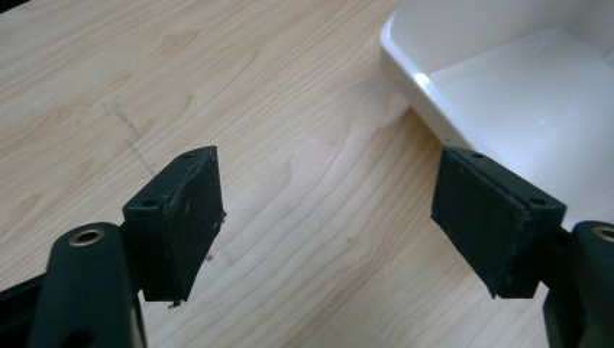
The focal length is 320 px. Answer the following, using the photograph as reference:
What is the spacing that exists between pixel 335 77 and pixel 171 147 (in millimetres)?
127

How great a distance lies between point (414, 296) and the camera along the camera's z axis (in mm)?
153

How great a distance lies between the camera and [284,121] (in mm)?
216

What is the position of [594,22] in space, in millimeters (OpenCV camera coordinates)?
(201, -106, 219)

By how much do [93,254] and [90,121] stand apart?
0.707 ft

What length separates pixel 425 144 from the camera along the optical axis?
197 millimetres

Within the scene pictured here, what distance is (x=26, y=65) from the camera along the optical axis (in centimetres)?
27.4

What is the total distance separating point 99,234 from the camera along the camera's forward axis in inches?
2.72

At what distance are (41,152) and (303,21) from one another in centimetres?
22.6

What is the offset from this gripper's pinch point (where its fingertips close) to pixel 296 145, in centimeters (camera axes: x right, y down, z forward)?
(-1.2, -1.4, 9.7)

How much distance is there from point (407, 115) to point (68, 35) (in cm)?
31.6

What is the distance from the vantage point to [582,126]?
192 millimetres

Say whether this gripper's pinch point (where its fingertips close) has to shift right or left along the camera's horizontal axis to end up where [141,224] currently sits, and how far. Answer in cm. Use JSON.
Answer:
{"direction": "left", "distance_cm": 4.1}

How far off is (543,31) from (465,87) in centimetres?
8.6

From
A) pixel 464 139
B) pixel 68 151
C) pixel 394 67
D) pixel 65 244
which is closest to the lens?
pixel 65 244

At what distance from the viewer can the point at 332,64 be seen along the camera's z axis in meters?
0.241

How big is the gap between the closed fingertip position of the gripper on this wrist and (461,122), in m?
0.081

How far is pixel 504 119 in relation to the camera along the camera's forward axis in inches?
7.85

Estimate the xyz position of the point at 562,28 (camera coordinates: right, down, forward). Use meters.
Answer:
(0.191, -0.109, 0.233)

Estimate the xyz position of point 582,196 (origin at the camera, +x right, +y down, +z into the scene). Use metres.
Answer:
(0.151, 0.012, 0.171)

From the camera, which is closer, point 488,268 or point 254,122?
point 488,268

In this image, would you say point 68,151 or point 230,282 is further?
point 68,151

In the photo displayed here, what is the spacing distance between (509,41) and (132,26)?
12.61 inches

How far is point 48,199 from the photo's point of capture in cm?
20.1

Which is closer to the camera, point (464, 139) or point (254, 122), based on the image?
point (464, 139)

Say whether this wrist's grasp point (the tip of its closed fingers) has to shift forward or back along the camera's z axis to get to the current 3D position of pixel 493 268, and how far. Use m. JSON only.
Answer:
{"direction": "back", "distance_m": 0.029}

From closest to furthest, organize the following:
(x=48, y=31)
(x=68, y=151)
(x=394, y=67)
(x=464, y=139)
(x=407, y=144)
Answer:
1. (x=464, y=139)
2. (x=394, y=67)
3. (x=407, y=144)
4. (x=68, y=151)
5. (x=48, y=31)
